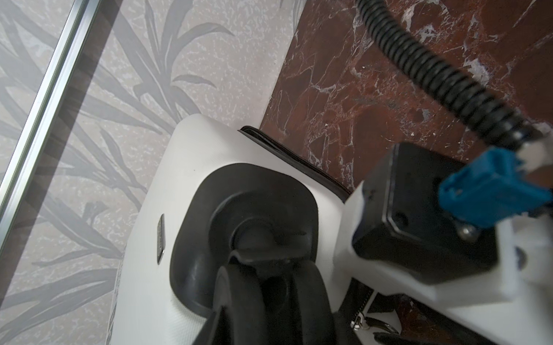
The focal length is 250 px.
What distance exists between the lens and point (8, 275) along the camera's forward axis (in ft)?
1.50

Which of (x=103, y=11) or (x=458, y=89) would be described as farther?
(x=103, y=11)

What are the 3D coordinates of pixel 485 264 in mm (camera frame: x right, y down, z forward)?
(64, 26, 73)

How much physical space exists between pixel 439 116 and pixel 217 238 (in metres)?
0.29

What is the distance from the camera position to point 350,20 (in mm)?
485

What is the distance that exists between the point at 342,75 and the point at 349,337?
0.44m

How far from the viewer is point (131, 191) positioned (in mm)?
548

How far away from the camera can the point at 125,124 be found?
0.53m

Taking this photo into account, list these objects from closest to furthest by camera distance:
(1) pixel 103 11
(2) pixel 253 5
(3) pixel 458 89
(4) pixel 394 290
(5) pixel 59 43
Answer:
(3) pixel 458 89, (4) pixel 394 290, (5) pixel 59 43, (1) pixel 103 11, (2) pixel 253 5

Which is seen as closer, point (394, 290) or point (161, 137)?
point (394, 290)

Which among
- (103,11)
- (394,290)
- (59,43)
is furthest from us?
(103,11)

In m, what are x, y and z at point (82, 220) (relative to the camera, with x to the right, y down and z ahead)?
(-0.398, 0.094, 0.508)

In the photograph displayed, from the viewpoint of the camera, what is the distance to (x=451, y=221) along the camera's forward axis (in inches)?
2.97

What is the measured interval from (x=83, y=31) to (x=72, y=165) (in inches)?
9.03

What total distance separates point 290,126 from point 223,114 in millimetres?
198

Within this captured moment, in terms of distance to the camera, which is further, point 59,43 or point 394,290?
point 59,43

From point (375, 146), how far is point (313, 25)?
0.38 meters

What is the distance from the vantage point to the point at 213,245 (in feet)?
0.42

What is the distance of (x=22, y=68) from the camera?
1.442 feet

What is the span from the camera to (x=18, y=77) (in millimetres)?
438

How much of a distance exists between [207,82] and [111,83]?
0.19 metres

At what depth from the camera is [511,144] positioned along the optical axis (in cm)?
6.0

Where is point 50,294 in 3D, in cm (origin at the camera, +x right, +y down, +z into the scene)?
(-45.5, 23.1, 49.2)
